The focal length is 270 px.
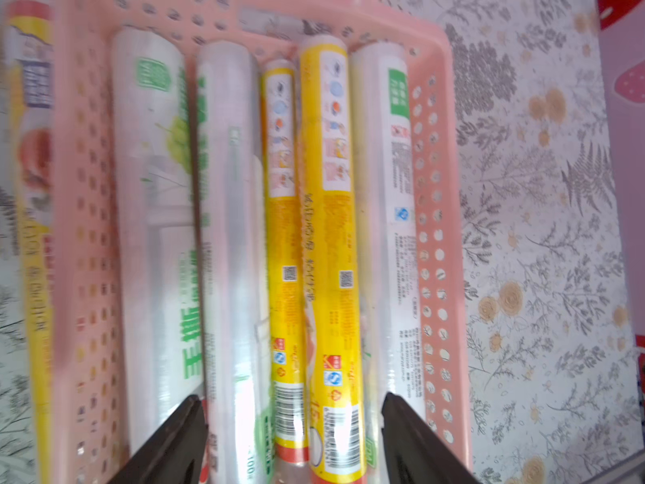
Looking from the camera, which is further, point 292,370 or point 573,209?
point 573,209

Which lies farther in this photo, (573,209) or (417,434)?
(573,209)

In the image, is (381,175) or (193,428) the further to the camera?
(381,175)

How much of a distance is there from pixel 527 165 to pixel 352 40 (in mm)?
285

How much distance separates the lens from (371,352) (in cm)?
20.3

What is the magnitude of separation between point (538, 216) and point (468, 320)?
16.4 centimetres

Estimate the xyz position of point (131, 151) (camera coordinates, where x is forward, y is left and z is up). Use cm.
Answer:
(16.0, 12.0, 5.3)

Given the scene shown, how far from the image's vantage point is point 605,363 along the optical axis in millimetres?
402

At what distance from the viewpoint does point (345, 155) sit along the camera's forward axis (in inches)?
7.55

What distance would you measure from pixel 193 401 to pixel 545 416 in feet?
1.44

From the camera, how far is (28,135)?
14.6 cm

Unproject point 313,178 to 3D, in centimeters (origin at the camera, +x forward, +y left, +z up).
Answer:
(18.9, 0.7, 4.1)

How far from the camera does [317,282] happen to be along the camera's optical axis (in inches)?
7.39

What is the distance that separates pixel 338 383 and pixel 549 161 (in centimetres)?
39.3

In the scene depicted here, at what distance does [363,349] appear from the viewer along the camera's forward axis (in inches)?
8.08

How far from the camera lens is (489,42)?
1.170ft

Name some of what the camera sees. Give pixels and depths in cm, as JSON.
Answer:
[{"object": "stray yellow roll", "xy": [30, 218], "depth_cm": 14.4}]

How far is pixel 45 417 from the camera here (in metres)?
0.14
